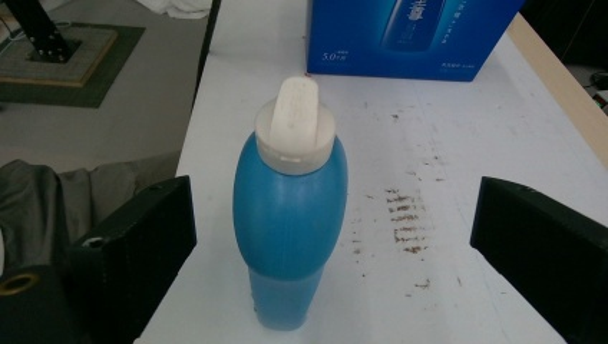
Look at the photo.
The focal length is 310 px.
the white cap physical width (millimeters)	31
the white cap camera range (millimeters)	114
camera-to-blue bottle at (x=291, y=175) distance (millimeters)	126
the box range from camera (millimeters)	398
